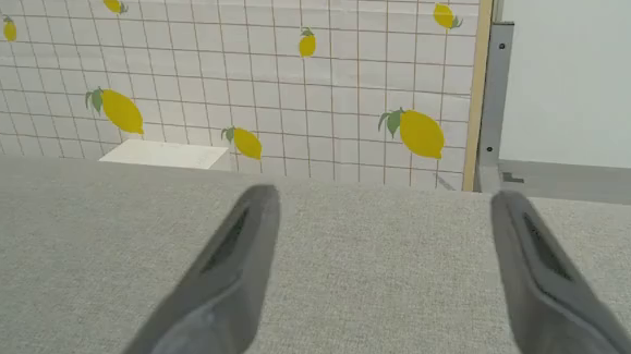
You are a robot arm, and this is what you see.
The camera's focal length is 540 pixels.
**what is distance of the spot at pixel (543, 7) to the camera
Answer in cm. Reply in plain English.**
Relative to the camera, the spot at pixel (543, 7) sits at a depth of 93.8 cm.

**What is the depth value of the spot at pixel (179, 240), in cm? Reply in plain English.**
As far as I can tell, the spot at pixel (179, 240) is 38.9 cm from the camera.

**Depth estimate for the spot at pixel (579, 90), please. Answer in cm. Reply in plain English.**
The spot at pixel (579, 90) appears at a camera distance of 98.9 cm.

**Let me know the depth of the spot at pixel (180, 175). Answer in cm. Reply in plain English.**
The depth at the spot at pixel (180, 175) is 49.4 cm.

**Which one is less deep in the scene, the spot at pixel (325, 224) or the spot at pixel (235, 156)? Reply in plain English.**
Of the spot at pixel (325, 224) and the spot at pixel (235, 156), nearest the camera position is the spot at pixel (325, 224).

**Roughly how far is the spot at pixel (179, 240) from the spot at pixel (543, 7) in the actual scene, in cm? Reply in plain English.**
The estimated distance from the spot at pixel (543, 7) to the spot at pixel (179, 240) is 83.0 cm.

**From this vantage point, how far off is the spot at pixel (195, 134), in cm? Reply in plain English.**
The camera is separated from the spot at pixel (195, 134) by 106.9 cm.

